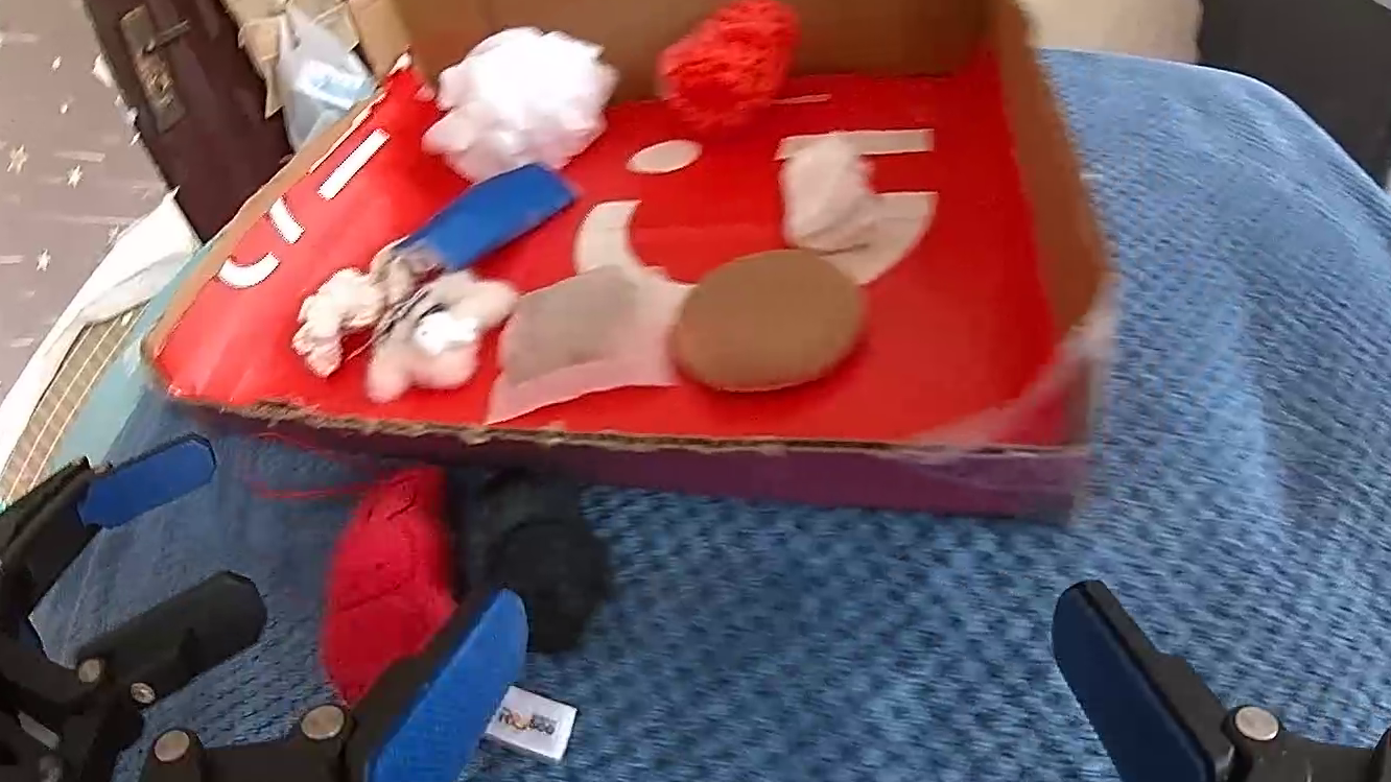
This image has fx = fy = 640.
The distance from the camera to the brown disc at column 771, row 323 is 17.7 cm.
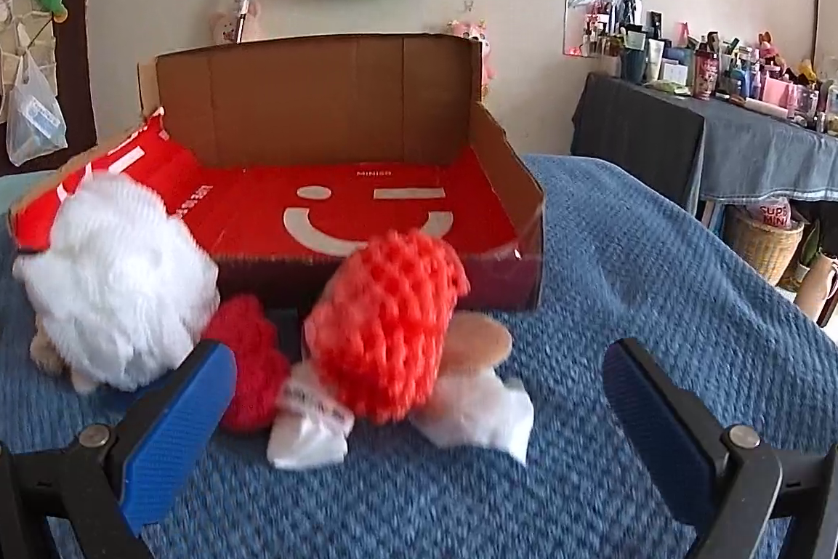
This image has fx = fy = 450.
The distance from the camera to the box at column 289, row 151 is 46.4 cm.
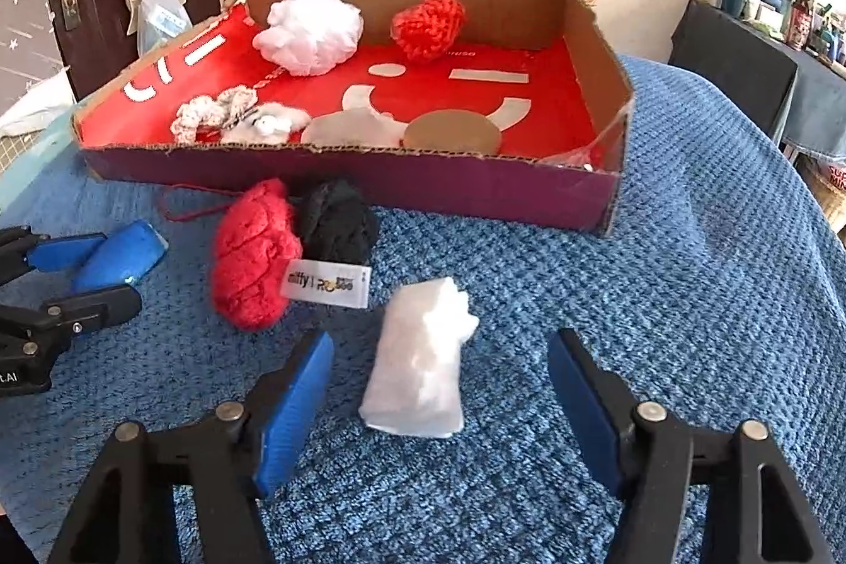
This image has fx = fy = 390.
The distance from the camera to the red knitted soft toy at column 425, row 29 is 28.5 cm.
